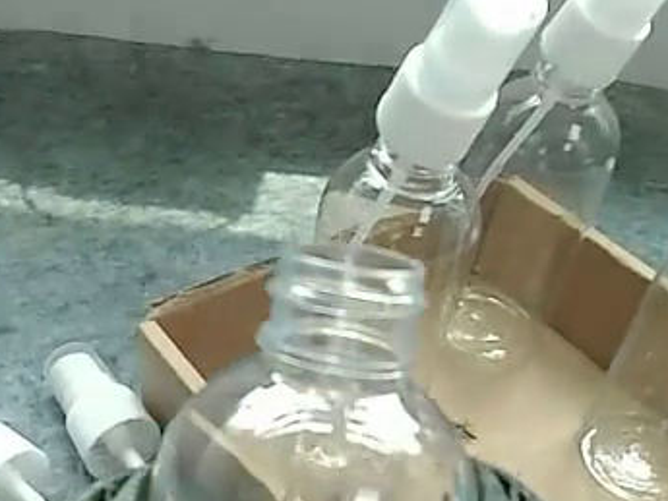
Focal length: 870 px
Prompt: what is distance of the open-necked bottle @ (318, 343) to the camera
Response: Depth: 11cm.

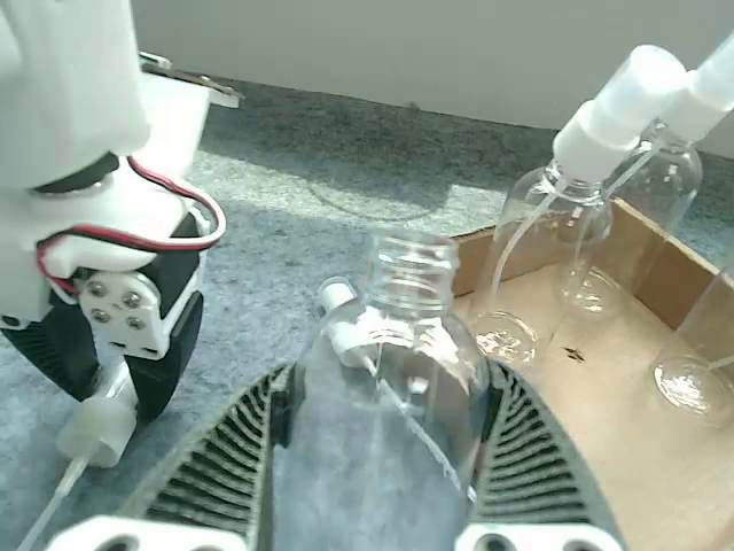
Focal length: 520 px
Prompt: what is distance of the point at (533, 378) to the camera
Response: Depth: 24cm.

